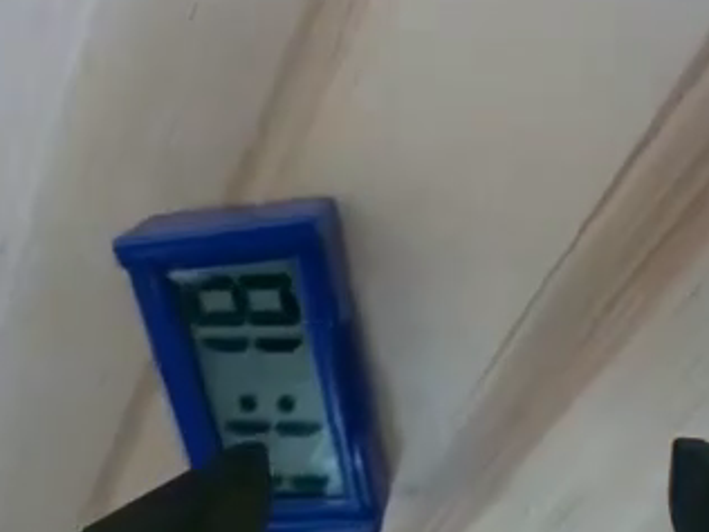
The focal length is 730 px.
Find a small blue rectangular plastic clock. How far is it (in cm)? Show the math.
Position in the image: (236, 270)
Edges: (169, 395), (361, 358)
Apparent size = √((361 − 169)² + (395 − 358)²) = 196 px
Physical size ≈ 3.4 cm
Depth = focal length × physical size / apparent size = 730 × 3.4 / 196 = 12.7 cm
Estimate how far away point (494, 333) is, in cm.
13.1
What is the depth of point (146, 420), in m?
0.149
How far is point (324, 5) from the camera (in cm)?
11.2
